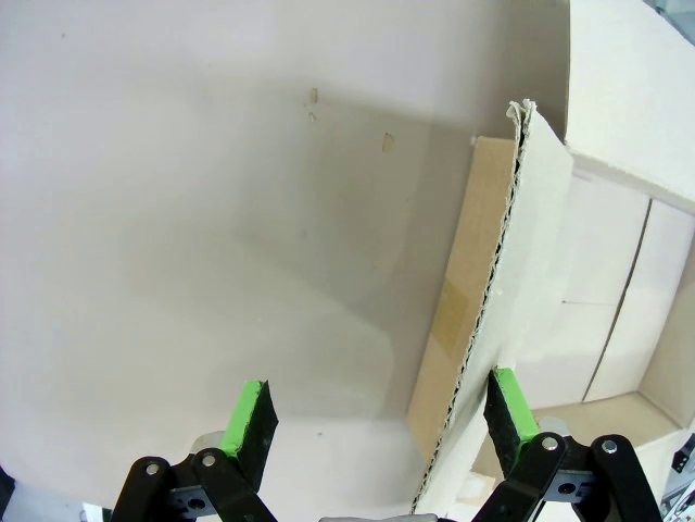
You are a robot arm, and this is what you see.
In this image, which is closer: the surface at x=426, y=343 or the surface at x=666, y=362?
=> the surface at x=426, y=343
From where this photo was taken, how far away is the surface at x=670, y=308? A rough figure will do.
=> 38 centimeters
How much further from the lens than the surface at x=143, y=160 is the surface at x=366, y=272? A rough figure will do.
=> 5 centimeters
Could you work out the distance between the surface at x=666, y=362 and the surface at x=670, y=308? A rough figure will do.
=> 7 centimeters
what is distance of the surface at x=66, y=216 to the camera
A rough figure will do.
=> 23 centimeters
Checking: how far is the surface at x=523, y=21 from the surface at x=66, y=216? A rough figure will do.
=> 38 centimeters
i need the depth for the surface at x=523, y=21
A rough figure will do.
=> 24 centimeters
